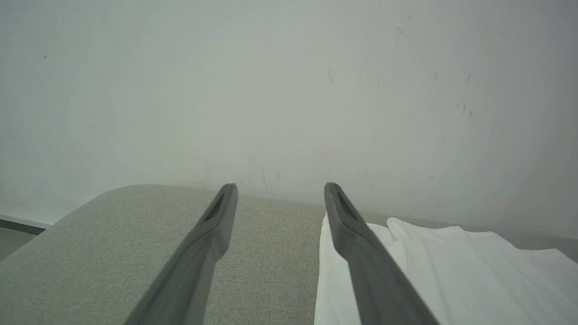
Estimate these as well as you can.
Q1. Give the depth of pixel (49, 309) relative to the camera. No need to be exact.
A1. ~20 cm.

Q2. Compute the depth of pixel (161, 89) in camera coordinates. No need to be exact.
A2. ~49 cm.

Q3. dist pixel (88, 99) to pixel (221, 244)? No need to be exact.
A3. ~64 cm.

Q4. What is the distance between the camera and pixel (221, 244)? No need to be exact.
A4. ~8 cm.

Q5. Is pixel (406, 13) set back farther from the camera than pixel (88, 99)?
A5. No.

